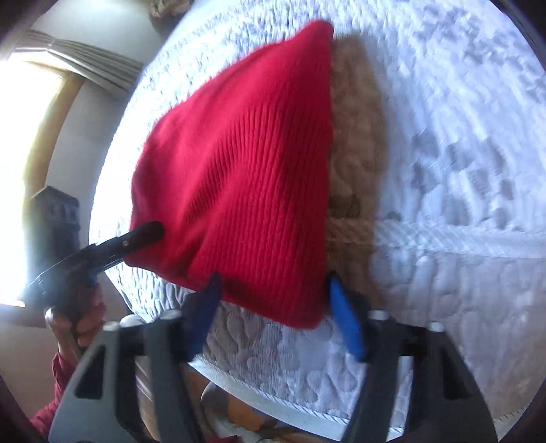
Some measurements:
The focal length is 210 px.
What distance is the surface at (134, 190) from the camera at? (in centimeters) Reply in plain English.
The camera is 20.3 centimetres from the surface at (134, 190).
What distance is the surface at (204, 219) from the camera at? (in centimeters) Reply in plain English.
The camera is 15.3 centimetres from the surface at (204, 219).
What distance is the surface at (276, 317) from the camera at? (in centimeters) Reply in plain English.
The camera is 11.9 centimetres from the surface at (276, 317).
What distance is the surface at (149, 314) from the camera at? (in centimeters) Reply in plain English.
The camera is 25.1 centimetres from the surface at (149, 314).
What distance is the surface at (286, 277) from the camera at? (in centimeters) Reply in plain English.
The camera is 11.2 centimetres from the surface at (286, 277).
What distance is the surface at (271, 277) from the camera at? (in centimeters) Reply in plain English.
The camera is 11.5 centimetres from the surface at (271, 277).
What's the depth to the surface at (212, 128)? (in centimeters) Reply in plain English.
Roughly 16.5 centimetres.
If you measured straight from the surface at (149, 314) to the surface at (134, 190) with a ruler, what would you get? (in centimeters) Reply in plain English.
About 18.2 centimetres, straight-line.
